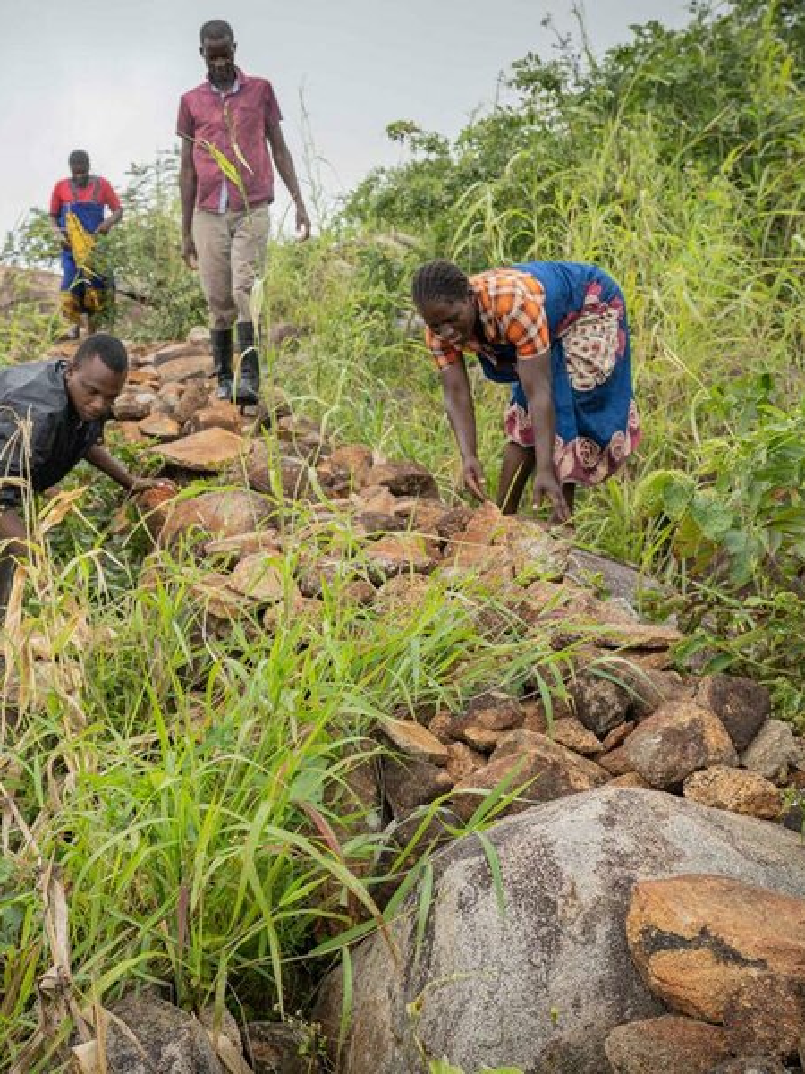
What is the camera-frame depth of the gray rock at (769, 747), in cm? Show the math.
Edge pixels: (788, 722), (761, 775)
Actual span across the line of sight ≈ 12.8 cm
Apparent span = √((788 - 761)² + (775 - 722)²) = 59 px
Focal length ≈ 1290 px
Depth = focal length · actual span / apparent span = 1290 · 12.8 / 59 = 279.9 cm
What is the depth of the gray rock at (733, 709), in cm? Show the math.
Edge pixels: (703, 676), (753, 740)
Actual span across the line of sight ≈ 18.2 cm
Apparent span = √((753 - 703)² + (740 - 676)²) = 81 px
Depth = focal length · actual span / apparent span = 1290 · 18.2 / 81 = 289.9 cm
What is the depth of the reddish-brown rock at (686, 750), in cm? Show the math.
Edge pixels: (625, 765), (724, 724)
Actual span across the line of sight ≈ 22.9 cm
Apparent span = √((724 - 625)² + (765 - 724)²) = 107 px
Depth = focal length · actual span / apparent span = 1290 · 22.9 / 107 = 276.1 cm
